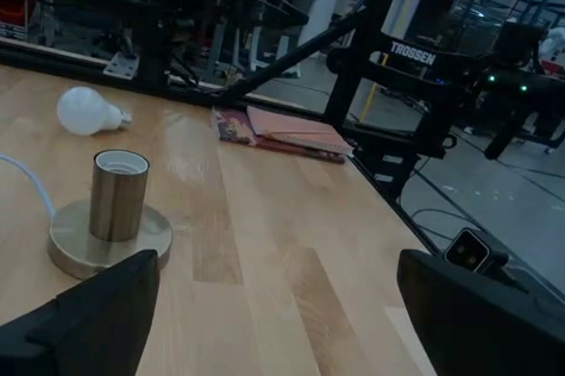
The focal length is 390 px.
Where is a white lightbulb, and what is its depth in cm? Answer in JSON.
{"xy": [88, 110], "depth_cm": 47.3}
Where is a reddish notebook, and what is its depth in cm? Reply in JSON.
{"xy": [278, 130], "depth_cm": 64.2}
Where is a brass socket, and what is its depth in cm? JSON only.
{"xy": [115, 207], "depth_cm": 29.8}
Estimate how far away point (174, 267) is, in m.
0.32
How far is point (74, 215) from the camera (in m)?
0.33
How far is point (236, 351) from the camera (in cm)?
26.9
